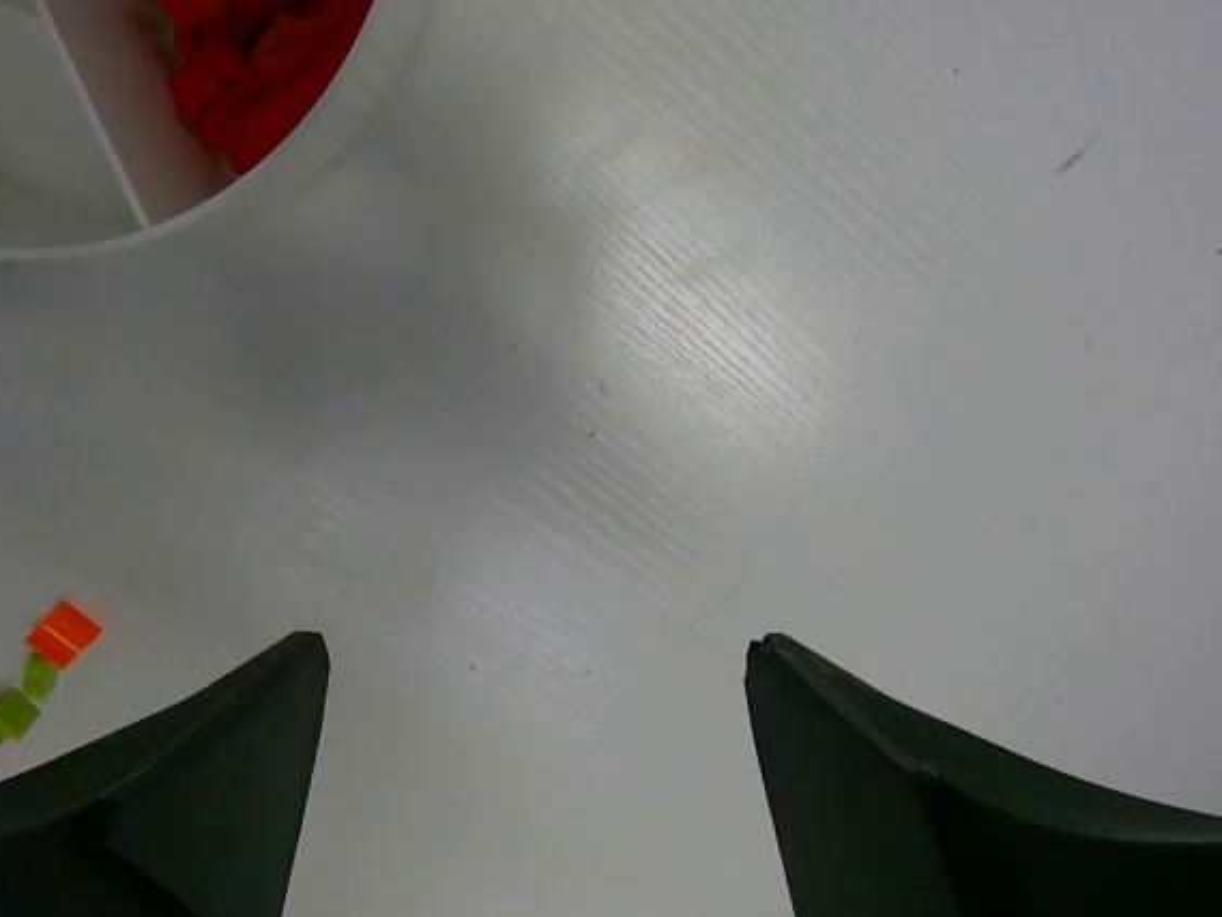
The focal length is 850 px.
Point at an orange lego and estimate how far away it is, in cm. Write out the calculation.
Position in the image: (69, 632)
Edges: (43, 655), (84, 614)
Apparent span = sqrt((84 - 43)^2 + (655 - 614)^2) = 58 px
Real span ≈ 1.9 cm
Distance = focal length * real span / apparent span = 850 * 1.9 / 58 = 27.8 cm
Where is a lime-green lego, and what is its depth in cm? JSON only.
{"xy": [41, 675], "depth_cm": 28.0}
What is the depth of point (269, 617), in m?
0.286
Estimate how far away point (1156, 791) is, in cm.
34.6
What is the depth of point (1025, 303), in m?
0.260
